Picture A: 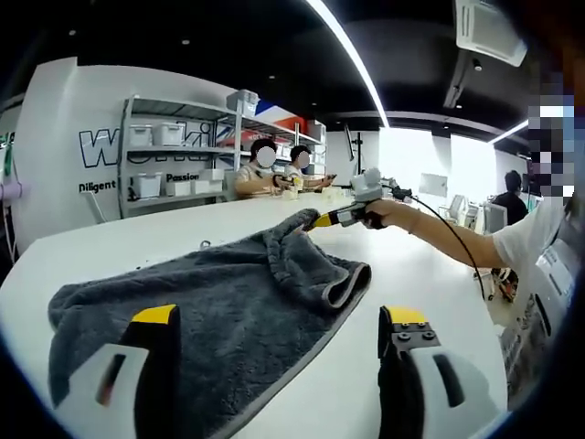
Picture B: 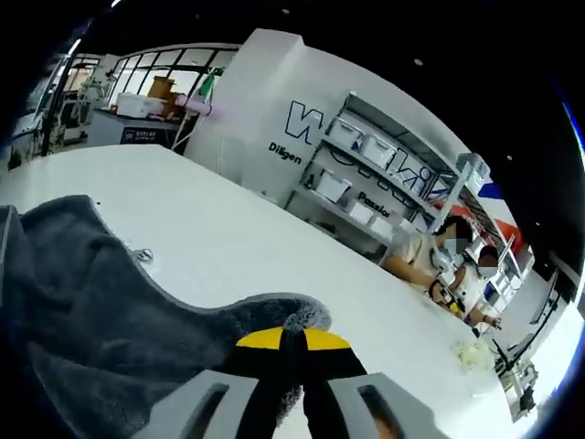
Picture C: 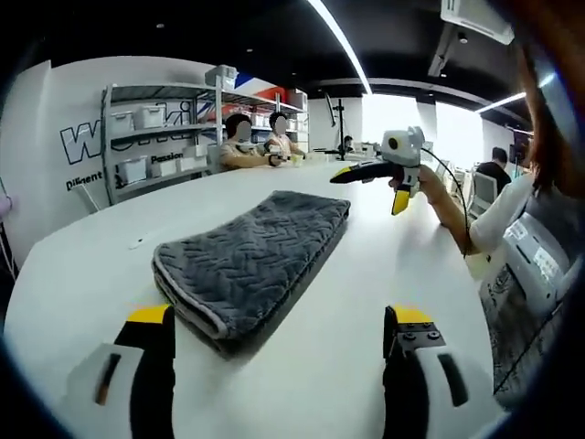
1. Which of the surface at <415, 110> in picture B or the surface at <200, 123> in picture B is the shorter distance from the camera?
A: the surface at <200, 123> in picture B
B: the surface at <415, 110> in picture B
B
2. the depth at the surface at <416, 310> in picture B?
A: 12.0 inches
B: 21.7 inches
B
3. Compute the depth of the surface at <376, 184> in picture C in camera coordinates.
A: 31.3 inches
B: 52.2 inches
A
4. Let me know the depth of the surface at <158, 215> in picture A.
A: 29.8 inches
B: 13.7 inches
A
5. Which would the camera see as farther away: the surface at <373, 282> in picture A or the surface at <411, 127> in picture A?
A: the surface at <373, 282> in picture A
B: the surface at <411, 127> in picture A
B
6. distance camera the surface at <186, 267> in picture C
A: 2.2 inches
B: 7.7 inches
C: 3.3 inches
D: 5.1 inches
B
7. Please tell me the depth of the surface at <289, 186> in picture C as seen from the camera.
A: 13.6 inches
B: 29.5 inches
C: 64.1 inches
B
